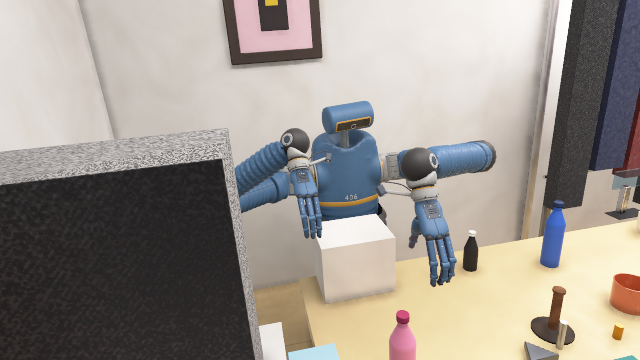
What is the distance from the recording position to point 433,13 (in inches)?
90.90

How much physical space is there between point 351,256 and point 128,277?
2.591ft

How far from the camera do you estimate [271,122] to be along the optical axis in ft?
7.645

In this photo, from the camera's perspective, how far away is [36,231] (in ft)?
1.783

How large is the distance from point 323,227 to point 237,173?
16.32 inches

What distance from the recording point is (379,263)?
129.1 cm

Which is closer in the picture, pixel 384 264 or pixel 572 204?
pixel 384 264

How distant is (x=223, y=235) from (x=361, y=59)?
6.398 feet

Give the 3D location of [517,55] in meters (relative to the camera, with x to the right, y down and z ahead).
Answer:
(1.330, -0.838, 2.506)

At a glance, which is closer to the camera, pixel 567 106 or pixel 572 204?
pixel 567 106

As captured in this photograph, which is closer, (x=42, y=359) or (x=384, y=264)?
(x=42, y=359)

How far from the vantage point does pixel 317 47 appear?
220.6cm

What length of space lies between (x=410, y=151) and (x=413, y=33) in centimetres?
170.8

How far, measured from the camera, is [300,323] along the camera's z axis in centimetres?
232.7

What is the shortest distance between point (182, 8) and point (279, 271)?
1784 mm

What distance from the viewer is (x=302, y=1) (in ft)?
6.904

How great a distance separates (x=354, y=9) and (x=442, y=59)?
66.5cm

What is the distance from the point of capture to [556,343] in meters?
1.051

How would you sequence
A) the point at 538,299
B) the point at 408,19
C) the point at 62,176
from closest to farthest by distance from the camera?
the point at 62,176
the point at 538,299
the point at 408,19

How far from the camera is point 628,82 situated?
187.5 cm

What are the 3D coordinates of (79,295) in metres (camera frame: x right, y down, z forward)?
(-0.380, 0.182, 0.588)

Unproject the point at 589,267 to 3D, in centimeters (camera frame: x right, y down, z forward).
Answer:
(101.0, 32.8, 139.5)

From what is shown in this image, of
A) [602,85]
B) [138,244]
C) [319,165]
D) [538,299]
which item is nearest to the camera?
[138,244]
